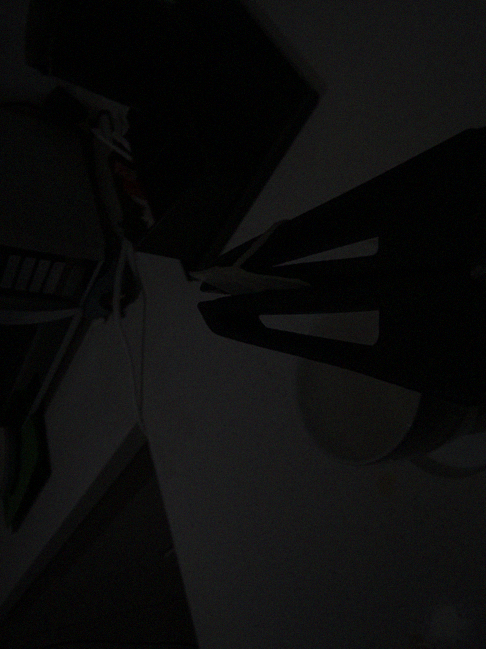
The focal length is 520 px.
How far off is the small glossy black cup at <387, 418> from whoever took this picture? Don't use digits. Thirty-three centimetres
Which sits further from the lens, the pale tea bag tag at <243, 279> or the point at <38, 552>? The point at <38, 552>
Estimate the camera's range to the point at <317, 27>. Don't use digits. Forty-eight centimetres
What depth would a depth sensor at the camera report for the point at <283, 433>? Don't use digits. Forty-seven centimetres
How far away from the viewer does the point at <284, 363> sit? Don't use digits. Forty-seven centimetres
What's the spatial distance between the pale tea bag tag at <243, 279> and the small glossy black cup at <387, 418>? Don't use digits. Twenty-five centimetres
